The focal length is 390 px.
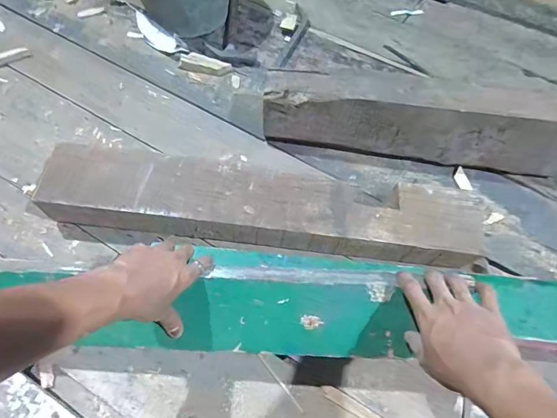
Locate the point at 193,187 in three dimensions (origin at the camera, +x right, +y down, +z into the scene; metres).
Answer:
(-0.135, -0.033, 0.614)

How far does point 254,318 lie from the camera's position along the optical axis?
50.2 cm

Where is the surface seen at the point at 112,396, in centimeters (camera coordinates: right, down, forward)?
(-23.1, 26.2, 53.6)

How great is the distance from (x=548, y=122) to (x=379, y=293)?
0.455 m

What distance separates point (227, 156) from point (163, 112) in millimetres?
178

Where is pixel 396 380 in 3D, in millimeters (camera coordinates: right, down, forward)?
(171, 249, 573)

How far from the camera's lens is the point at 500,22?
3.404ft

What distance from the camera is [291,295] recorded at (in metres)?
0.501

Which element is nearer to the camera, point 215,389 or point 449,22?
point 215,389

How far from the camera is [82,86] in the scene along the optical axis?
83.0cm

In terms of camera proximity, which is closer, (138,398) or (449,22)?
(138,398)

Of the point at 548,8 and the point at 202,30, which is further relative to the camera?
the point at 548,8

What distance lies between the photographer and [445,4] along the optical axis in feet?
3.598

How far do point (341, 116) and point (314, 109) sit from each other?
51 mm

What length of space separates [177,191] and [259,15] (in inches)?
24.73

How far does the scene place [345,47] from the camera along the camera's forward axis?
968 millimetres

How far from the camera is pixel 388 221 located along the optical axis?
622 mm

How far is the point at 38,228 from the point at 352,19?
2.901 ft

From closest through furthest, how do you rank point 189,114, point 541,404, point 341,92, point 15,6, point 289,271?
point 541,404, point 289,271, point 341,92, point 189,114, point 15,6

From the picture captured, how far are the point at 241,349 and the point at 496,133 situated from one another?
0.565 metres

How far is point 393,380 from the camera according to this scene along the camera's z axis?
0.573m

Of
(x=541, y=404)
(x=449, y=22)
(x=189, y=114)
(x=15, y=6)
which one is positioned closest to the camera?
(x=541, y=404)

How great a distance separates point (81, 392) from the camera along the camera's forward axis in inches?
22.14
